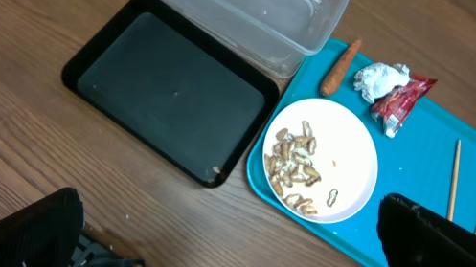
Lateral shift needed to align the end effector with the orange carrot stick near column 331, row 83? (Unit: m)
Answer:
It's 0.162 meters to the right.
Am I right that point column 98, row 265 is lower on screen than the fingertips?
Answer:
Yes.
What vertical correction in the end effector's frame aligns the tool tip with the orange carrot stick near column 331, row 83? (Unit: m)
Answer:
Go 0.132 meters down.
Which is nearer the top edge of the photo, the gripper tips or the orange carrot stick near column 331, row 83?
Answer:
The orange carrot stick near column 331, row 83 is closer to the top edge than the gripper tips.
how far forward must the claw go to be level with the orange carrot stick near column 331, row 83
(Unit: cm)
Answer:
It's 39.2 centimeters.
